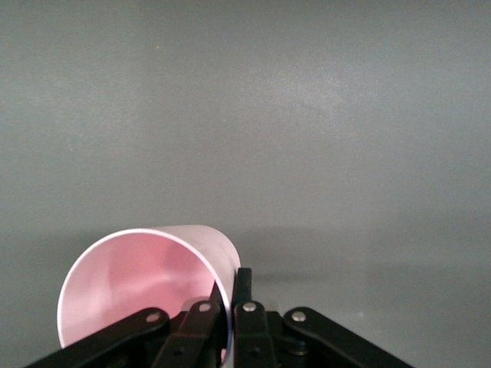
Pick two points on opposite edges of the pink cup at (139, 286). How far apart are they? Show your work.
True size: about 7.7 cm
Opposite edges: (64, 282), (232, 291)
Size in the image = sqrt((232 - 64)^2 + (291 - 282)^2) = 168 px
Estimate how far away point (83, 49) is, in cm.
25.2
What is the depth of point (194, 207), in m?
0.27
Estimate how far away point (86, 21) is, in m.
0.25
